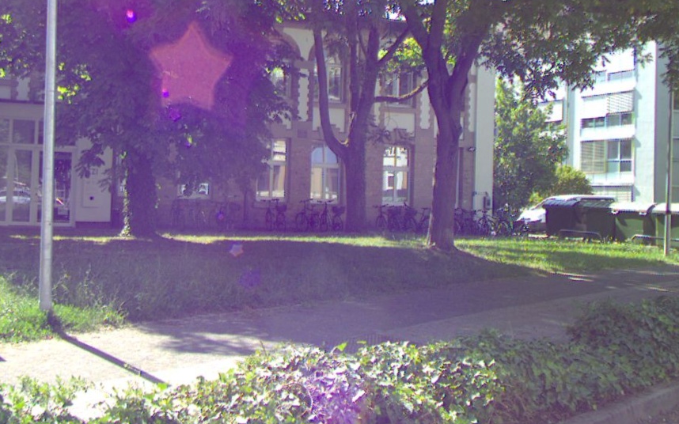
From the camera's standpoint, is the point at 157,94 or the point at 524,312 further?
the point at 157,94

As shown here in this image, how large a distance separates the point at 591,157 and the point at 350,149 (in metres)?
39.8

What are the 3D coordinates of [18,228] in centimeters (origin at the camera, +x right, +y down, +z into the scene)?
(-885, 48, 2068)

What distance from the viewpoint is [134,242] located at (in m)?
17.0

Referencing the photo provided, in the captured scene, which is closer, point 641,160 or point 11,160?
point 11,160

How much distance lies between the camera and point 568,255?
18310mm

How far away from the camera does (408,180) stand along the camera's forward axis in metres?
31.2

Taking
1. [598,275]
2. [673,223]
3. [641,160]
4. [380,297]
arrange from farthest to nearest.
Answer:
[641,160]
[673,223]
[598,275]
[380,297]

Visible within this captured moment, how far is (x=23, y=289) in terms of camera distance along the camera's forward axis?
8422 millimetres

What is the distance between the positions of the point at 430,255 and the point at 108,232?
30.4 feet

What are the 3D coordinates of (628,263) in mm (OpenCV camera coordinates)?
(5741, 970, 17393)

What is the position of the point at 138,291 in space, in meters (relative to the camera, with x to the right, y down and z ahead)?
(-2.15, 0.83, 8.26)

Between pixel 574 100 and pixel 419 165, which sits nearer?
pixel 419 165

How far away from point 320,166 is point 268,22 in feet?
41.1

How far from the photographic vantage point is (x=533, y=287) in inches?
465

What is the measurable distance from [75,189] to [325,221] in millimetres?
9188

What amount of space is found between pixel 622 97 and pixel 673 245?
39.9 meters

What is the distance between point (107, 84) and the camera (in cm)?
1318

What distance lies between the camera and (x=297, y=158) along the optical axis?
2855cm

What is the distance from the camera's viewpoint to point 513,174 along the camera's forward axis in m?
47.9

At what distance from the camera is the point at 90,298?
8.32 meters

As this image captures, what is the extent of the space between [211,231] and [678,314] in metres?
16.3

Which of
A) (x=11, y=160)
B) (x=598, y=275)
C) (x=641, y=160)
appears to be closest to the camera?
(x=598, y=275)
